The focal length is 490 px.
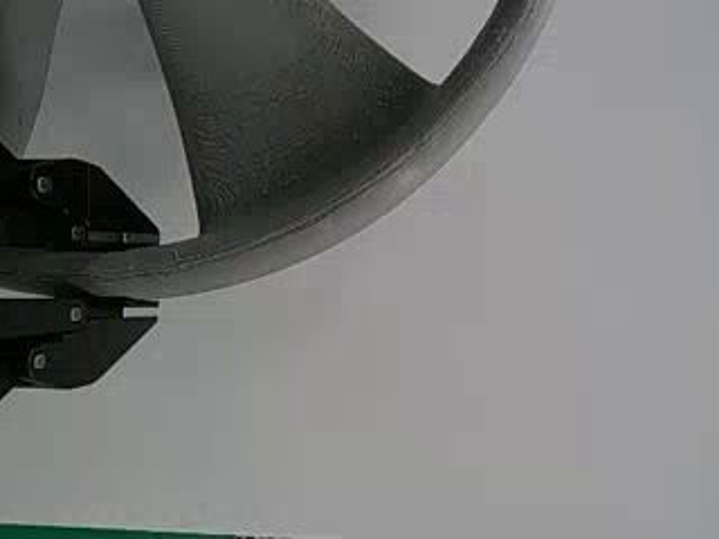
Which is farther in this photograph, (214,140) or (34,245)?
(214,140)

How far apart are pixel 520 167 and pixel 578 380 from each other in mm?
119

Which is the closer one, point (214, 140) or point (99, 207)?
point (99, 207)

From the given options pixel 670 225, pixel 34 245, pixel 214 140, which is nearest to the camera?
pixel 34 245

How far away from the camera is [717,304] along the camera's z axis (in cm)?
25.8

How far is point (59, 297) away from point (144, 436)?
167mm

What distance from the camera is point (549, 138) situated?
0.852ft

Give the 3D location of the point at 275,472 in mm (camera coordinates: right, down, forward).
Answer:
(-47, 113, 267)

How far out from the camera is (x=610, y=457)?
0.858 feet

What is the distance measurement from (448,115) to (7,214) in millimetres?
105

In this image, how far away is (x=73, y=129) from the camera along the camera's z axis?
26.9 centimetres

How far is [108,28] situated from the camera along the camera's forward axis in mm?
267

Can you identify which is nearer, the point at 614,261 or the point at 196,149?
the point at 196,149

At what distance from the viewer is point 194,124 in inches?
5.82

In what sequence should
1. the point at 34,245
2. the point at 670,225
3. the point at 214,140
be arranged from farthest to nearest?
the point at 670,225
the point at 214,140
the point at 34,245

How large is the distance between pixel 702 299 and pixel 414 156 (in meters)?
0.220

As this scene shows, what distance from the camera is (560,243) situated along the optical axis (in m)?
0.260

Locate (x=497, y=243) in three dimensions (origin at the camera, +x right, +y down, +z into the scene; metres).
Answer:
(0.074, -0.014, 0.261)

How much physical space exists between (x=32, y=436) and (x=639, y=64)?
39.3 cm

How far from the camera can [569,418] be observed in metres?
0.262

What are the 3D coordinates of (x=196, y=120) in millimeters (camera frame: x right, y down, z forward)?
(-50, -46, 148)

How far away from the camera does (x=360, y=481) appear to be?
266 millimetres

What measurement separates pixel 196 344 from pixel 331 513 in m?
0.120
